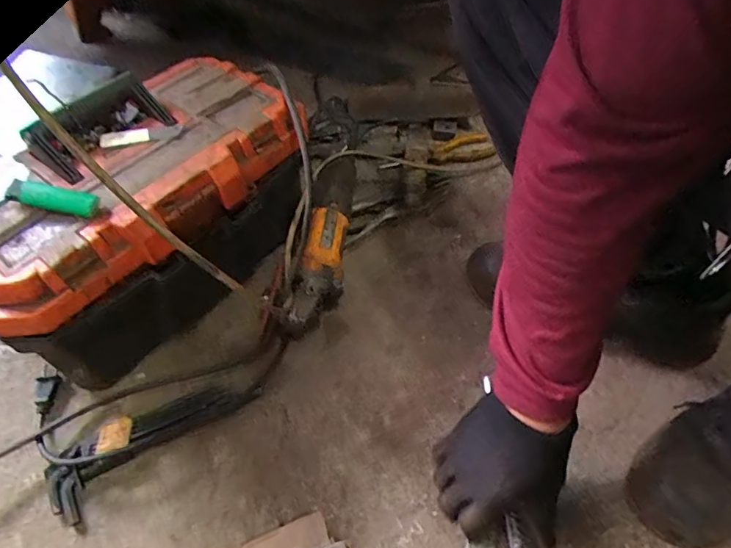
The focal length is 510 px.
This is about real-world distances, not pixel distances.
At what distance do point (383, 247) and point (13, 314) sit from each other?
443 mm

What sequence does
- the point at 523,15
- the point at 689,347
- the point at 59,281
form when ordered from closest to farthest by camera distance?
1. the point at 523,15
2. the point at 59,281
3. the point at 689,347

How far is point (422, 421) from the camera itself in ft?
1.907

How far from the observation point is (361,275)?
69.6cm

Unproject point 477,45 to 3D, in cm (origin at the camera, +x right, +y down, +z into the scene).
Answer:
(8.6, -17.5, 38.6)

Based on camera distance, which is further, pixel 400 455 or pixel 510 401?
pixel 400 455

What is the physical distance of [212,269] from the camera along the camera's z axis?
457 mm

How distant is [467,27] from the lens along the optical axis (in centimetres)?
38.4

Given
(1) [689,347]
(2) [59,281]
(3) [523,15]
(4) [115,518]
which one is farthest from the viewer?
(1) [689,347]

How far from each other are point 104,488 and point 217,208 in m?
0.317

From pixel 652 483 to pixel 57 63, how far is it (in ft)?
4.185

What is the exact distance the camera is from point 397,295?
68.2 centimetres

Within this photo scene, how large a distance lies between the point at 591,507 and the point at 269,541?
333 millimetres

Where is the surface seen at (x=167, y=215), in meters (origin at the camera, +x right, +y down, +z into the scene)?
(-0.195, -0.058, 0.498)

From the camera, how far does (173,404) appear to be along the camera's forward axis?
0.580m

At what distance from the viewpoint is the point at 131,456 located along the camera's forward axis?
0.548 meters

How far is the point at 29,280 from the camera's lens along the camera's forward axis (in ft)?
1.429

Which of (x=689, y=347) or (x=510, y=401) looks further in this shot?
(x=689, y=347)

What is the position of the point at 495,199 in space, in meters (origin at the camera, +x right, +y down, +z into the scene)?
(0.201, -0.115, 0.782)

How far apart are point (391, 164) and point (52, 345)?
21.05 inches

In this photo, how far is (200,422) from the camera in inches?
22.51

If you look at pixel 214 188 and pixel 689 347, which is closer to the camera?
pixel 214 188

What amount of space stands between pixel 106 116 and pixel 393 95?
479mm
